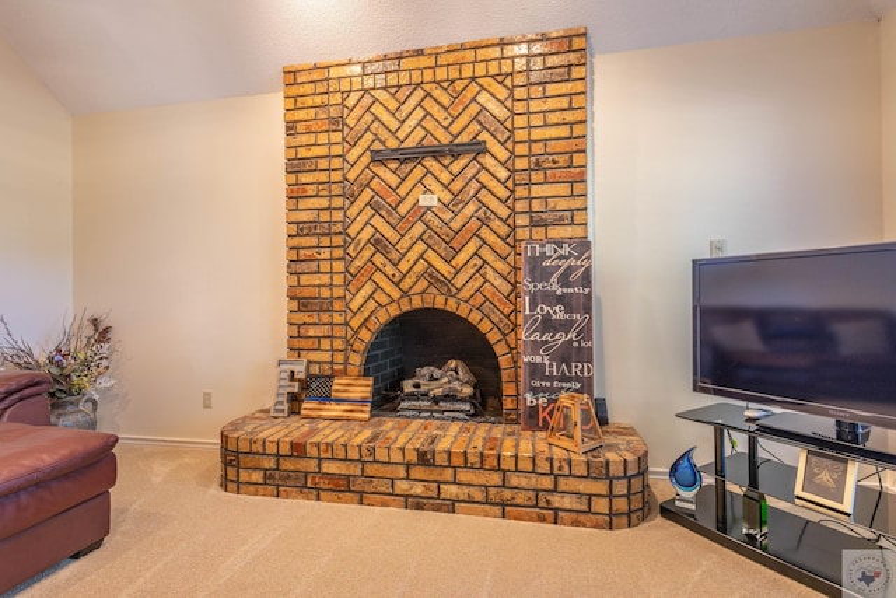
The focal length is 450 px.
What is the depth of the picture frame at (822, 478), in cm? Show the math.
Opposite edges: (795, 476), (855, 489)
True span ≈ 22.5 cm
Apparent span = √((855 − 795)² + (489 − 476)²) = 61 px
Depth = focal length × true span ÷ apparent span = 450 × 22.5 ÷ 61 = 166.0 cm
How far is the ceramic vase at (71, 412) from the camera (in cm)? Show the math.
Opposite edges: (50, 411), (97, 411)
True span ≈ 31.3 cm
Apparent span = 97 − 50 = 47 px
Depth = focal length × true span ÷ apparent span = 450 × 31.3 ÷ 47 = 299.7 cm
